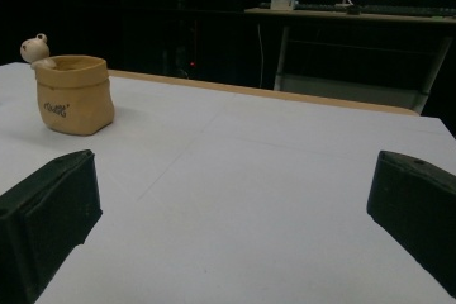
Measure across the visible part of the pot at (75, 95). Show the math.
True span ≈ 7.9 cm
Edges: (37, 94), (106, 72)
Span in the image = sqrt((106 - 37)^2 + (94 - 72)^2) = 72 px
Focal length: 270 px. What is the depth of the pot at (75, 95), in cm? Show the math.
Depth = focal length * true span / span in the image = 270 * 7.9 / 72 = 29.6 cm
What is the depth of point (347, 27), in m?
1.009
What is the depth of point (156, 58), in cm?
157.3
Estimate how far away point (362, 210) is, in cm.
21.6
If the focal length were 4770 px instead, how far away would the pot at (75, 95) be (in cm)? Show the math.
Depth = focal length * true span / span in the image = 4770 * 7.9 / 72 = 523.4 cm
